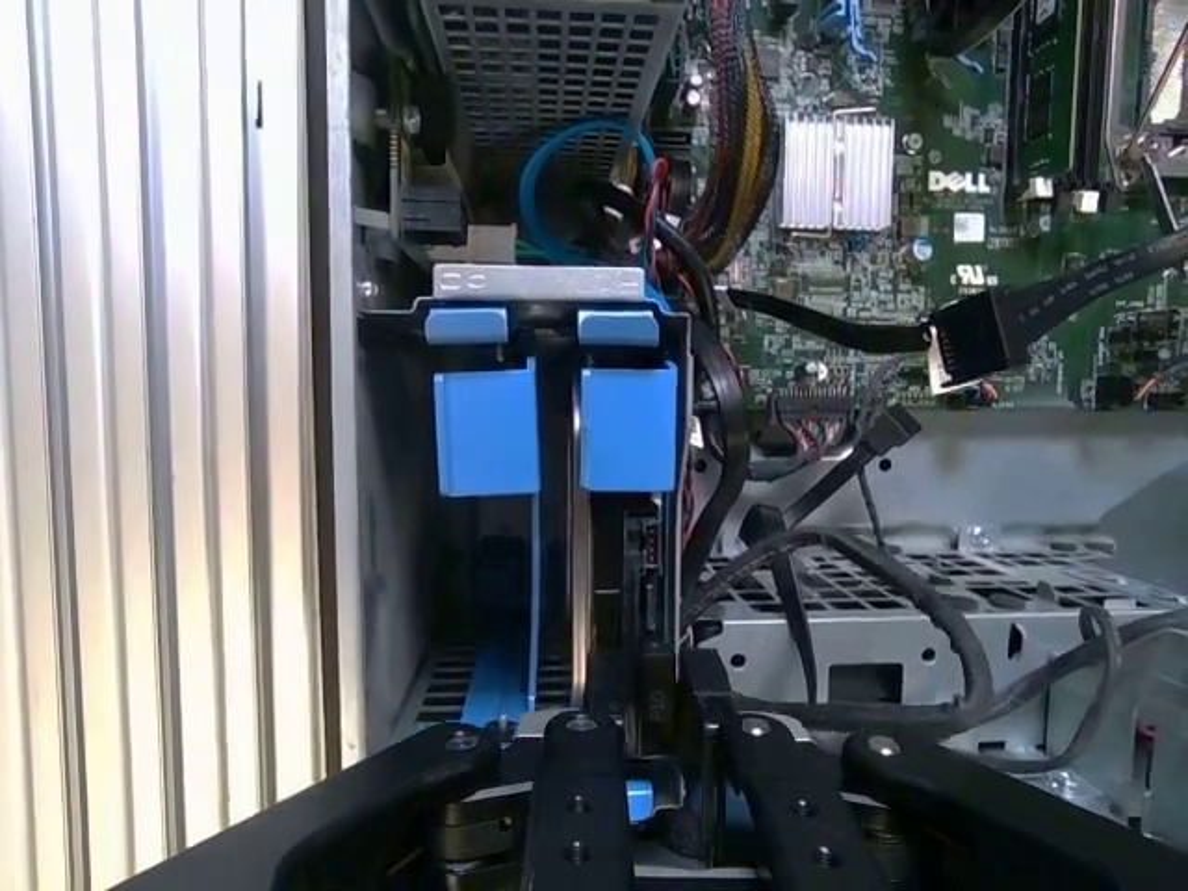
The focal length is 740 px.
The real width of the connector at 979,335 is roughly 1.6 centimetres.
